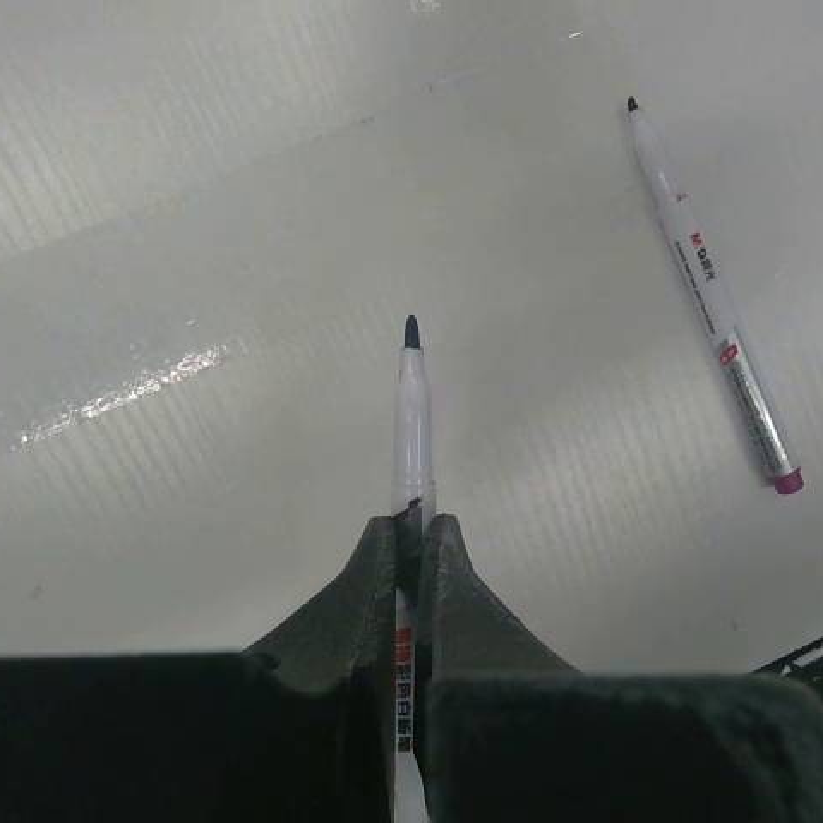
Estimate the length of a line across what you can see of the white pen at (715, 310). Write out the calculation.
Physical span ≈ 13.2 cm
Edge pixels: (627, 101), (792, 493)
Span in the image = sqrt((792 - 627)^2 + (493 - 101)^2) = 425 px
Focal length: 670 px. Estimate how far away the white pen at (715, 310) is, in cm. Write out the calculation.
Distance = focal length * physical span / span in the image = 670 * 13.2 / 425 = 20.8 cm
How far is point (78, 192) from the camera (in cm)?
18.0
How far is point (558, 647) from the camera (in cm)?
21.5
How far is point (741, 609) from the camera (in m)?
0.223
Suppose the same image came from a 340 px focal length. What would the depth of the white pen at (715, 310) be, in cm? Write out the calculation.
Distance = focal length * physical span / span in the image = 340 * 13.2 / 425 = 10.6 cm
